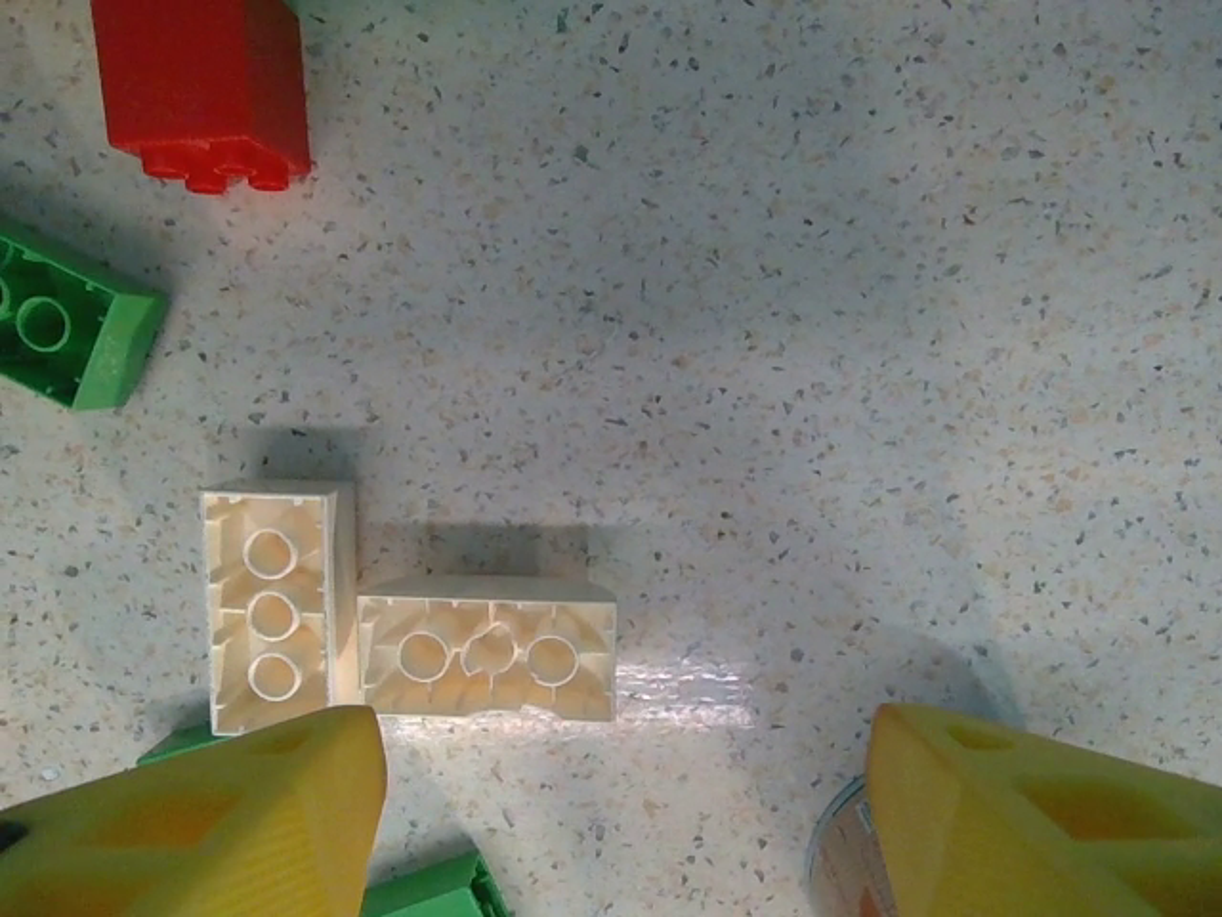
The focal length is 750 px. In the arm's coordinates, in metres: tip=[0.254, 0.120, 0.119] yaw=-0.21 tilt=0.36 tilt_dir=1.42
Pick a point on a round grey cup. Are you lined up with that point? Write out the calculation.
Round grey cup: pixel (841, 872)
Spot straight below the gripper: (632, 551)
Error right in the image ≈ 0.053 m
Error up in the image ≈ -0.081 m
Image right, in the arm's axes = (cos(yaw), sin(yaw)) = (cos(-0.21), sin(-0.21)) = (0.978, -0.208)
Image up, in the arm's axes = (-sin(yaw), cos(yaw)) = (0.208, 0.978)
Move = error right * image right + error up * image up = 0.053 * (0.978, -0.208) + (-0.081) * (0.208, 0.978) = (0.035, -0.090) m
New position = tip + move = (0.254, 0.120) + (0.035, -0.090) = (0.289, 0.030) m
Length of the move = sqrt(0.035^2 + (-0.090)^2) = 0.097 m
Lined up (within 0.02 m)? 0.097 >= 0.02, so no
